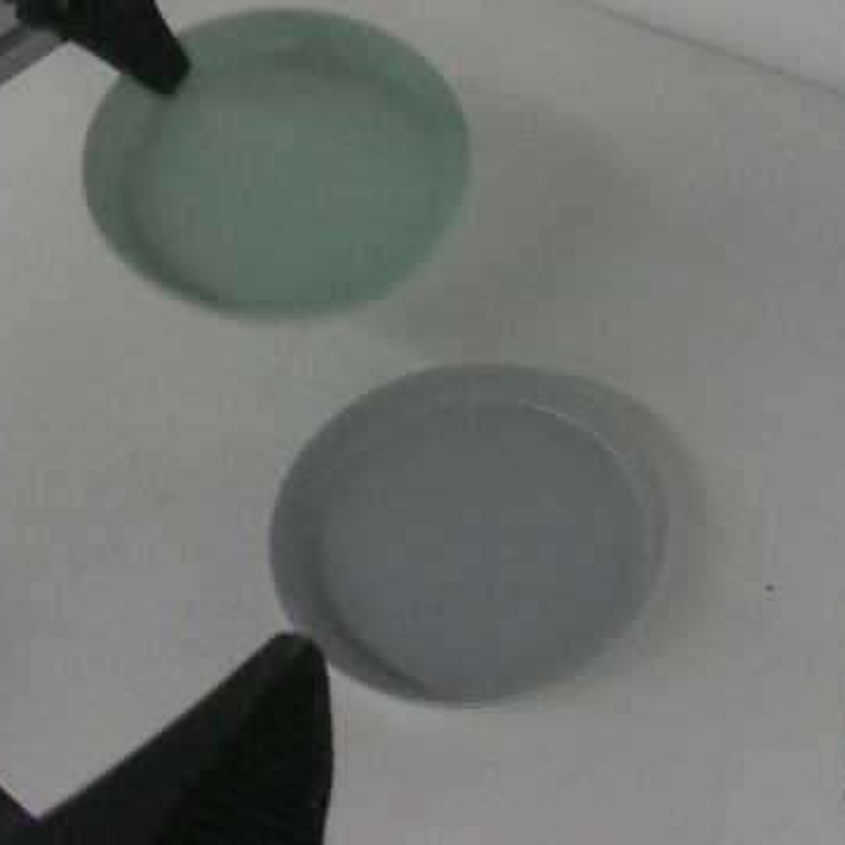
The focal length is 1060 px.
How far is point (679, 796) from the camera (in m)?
0.43
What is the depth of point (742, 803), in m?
0.42
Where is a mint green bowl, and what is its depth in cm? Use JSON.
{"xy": [280, 177], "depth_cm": 54.1}
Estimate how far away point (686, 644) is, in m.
0.46
